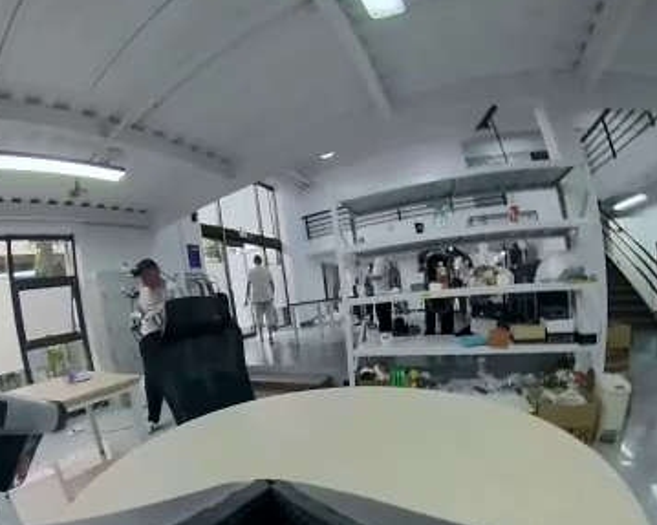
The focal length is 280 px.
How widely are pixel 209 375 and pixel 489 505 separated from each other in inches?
42.88

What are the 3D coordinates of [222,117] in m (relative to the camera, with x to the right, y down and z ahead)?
(-0.937, -1.428, 2.532)

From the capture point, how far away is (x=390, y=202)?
8.450 ft

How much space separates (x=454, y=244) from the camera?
8.425 ft

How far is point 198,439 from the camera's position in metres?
0.53

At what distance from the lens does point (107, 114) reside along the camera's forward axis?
6.194ft

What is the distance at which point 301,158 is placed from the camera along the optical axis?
3194 mm

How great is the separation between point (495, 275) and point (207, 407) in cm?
206.6

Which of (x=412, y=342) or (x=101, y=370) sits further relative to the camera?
(x=101, y=370)

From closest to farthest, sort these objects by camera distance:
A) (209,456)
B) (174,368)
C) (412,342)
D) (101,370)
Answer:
(209,456) < (174,368) < (412,342) < (101,370)

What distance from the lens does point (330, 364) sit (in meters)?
3.28

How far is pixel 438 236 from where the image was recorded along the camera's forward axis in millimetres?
2093

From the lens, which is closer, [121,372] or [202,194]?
[121,372]

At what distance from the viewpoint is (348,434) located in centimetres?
53.3

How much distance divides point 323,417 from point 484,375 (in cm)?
212.2

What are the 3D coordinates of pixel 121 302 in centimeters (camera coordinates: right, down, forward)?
(-267.0, 38.0, 298.6)

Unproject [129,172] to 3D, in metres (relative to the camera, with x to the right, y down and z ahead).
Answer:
(-2.247, -1.206, 2.832)

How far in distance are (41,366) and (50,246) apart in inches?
66.63

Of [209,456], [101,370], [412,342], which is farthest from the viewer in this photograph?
[101,370]

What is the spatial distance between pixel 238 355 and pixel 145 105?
7.410ft

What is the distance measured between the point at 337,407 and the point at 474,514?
48.6 centimetres

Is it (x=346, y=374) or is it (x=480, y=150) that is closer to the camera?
(x=346, y=374)

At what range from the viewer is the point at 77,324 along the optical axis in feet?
9.54
